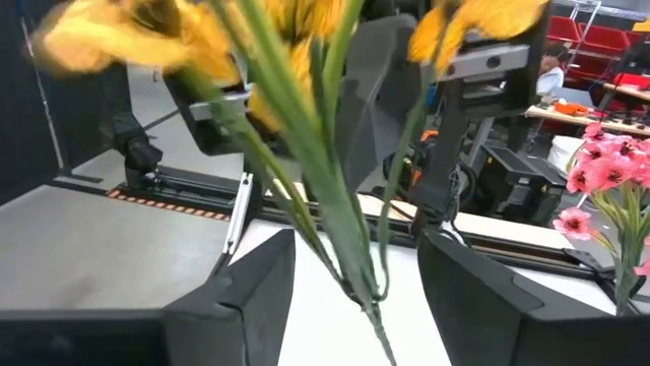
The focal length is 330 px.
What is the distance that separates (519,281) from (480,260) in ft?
0.036

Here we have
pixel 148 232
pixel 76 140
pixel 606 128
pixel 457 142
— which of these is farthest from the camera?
pixel 606 128

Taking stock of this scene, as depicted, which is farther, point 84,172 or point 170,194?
point 84,172

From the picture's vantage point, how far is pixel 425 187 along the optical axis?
612mm

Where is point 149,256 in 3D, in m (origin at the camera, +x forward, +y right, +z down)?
(1.667, -0.904, 0.367)

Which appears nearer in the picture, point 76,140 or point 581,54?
point 76,140

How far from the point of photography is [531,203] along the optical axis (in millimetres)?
2133

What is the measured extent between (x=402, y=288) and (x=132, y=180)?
56.6 cm

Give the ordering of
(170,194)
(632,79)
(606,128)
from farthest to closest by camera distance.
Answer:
(632,79)
(606,128)
(170,194)

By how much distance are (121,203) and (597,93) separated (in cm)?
445.6

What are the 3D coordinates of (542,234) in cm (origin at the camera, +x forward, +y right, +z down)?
(79.3, 52.6, 12.0)

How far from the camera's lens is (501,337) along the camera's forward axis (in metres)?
0.063

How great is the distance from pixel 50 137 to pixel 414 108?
258.8cm

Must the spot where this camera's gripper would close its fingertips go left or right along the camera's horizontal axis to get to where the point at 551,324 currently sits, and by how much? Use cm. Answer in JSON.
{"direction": "right", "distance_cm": 2.5}

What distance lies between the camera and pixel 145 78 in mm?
4006

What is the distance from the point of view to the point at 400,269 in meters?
0.610

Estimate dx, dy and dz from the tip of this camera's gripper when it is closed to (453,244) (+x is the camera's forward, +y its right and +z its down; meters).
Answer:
(-0.018, 0.025, -0.002)

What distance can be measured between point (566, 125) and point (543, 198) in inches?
54.11

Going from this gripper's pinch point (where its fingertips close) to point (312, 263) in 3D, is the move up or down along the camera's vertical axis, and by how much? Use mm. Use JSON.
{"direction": "down", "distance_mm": 122}

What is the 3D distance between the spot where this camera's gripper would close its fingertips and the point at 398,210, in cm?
66.2

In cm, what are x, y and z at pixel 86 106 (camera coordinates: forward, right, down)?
(226.6, -167.3, -54.7)

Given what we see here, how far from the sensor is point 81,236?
1717 millimetres

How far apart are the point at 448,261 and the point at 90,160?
9.608ft

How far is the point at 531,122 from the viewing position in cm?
298.3

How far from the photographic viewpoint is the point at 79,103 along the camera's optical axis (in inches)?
86.61

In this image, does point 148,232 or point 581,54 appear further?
point 581,54

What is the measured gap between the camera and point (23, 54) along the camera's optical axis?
1.769 meters
